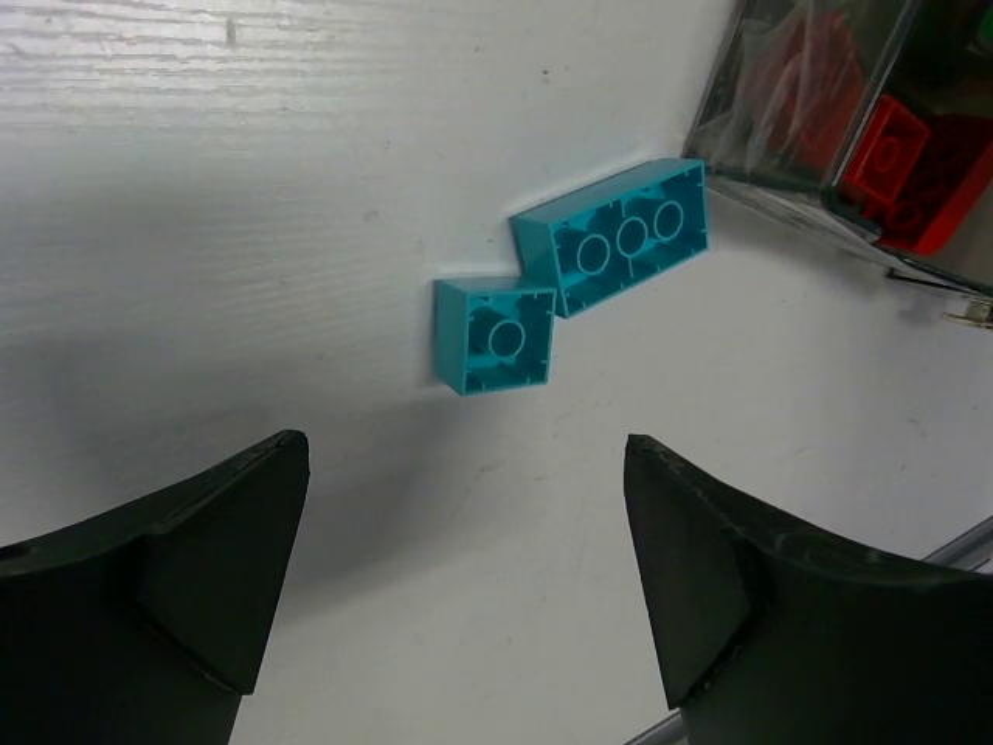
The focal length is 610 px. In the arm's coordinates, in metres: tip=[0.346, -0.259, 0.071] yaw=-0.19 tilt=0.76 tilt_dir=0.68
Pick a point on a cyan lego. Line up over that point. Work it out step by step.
Cyan lego: at (601, 239)
Going straight down, the gripper lands at: (380, 384)
Gap right in the picture: about 0.067 m
Gap up in the picture: about 0.043 m
Picture right, in the arm's axes = (cos(yaw), sin(yaw)) = (cos(-0.19), sin(-0.19)) = (0.982, -0.189)
Picture up, in the arm's axes = (-sin(yaw), cos(yaw)) = (0.189, 0.982)
Move = gap right * picture right + gap up * picture up = 0.067 * (0.982, -0.189) + 0.043 * (0.189, 0.982) = (0.074, 0.030) m
New position = tip + move = (0.346, -0.259) + (0.074, 0.030) = (0.420, -0.229) m
Length of the move = sqrt(0.074^2 + 0.030^2) = 0.080 m
Lined up to begin with (within 0.02 m)? 0.080 >= 0.02, so no
